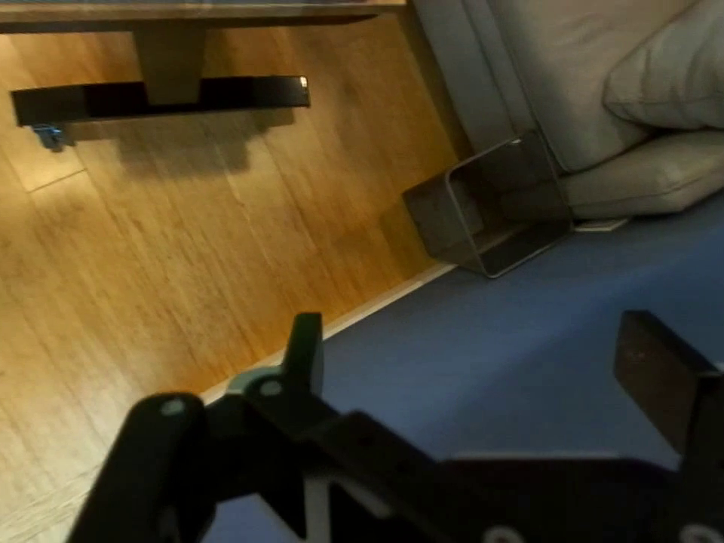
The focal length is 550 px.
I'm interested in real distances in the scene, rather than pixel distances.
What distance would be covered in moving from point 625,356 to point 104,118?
1239 millimetres

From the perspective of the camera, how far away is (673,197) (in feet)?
3.547

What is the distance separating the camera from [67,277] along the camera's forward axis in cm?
124.4

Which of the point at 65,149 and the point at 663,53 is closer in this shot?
the point at 663,53

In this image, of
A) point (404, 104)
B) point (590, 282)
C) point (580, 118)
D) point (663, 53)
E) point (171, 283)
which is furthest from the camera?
point (404, 104)

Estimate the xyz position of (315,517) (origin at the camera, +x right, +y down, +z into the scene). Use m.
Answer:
(-0.008, 0.044, 0.098)

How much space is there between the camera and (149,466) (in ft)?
0.303

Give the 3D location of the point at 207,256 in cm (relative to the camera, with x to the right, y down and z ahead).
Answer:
(-37.5, -3.8, 134.7)

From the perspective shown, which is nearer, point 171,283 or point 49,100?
point 49,100

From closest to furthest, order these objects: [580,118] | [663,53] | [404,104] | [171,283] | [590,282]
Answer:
[590,282]
[663,53]
[580,118]
[171,283]
[404,104]

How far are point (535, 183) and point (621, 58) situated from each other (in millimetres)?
329

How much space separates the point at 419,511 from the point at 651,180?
3.930ft

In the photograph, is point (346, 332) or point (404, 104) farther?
point (404, 104)

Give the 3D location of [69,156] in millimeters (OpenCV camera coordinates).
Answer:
(-651, -256, 1239)

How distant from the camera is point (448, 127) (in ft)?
5.029

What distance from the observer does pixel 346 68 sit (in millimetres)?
1437

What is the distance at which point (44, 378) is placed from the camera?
123.0 cm

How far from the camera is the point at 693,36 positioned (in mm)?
1040

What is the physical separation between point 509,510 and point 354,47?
4.909 ft

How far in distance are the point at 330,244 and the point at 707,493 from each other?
1.383 m

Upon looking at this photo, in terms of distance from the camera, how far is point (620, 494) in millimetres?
88

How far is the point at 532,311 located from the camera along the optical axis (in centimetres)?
98.2

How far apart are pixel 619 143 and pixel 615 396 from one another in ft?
2.523
